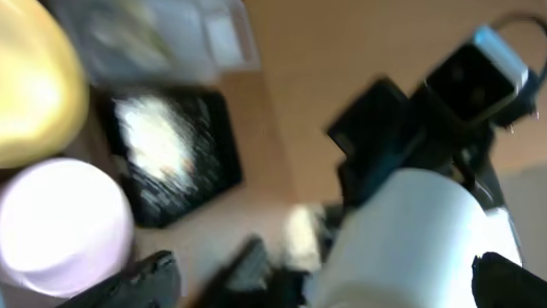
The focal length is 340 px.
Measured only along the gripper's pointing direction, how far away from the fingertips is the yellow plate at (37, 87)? Around 264 mm
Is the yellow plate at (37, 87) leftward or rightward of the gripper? Left
